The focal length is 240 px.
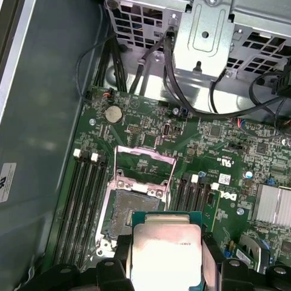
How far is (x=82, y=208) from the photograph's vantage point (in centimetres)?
27.9

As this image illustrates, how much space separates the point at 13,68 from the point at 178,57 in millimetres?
131

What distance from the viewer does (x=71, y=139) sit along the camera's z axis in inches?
11.32

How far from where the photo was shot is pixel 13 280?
0.760 feet

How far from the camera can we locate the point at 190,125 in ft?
0.946

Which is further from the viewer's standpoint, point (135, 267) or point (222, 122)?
point (222, 122)

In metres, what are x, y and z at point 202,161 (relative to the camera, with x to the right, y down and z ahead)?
(0.068, 0.019, 0.284)

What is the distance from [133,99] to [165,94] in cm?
4.3

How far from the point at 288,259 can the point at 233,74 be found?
0.232m

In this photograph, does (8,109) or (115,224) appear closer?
(8,109)

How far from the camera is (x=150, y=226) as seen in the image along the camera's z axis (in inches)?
5.79

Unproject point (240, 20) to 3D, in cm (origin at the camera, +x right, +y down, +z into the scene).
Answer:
(8.6, -11.3, 21.3)

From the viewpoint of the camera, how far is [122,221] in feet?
0.913

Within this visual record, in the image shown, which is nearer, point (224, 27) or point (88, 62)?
point (224, 27)

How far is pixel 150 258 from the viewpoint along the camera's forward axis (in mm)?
143

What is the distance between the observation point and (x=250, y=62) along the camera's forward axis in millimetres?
275

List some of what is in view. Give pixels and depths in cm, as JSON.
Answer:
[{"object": "cpu cover", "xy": [143, 152], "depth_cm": 28.8}, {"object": "green motherboard", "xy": [227, 139], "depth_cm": 28.5}]

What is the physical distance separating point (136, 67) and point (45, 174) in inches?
6.83
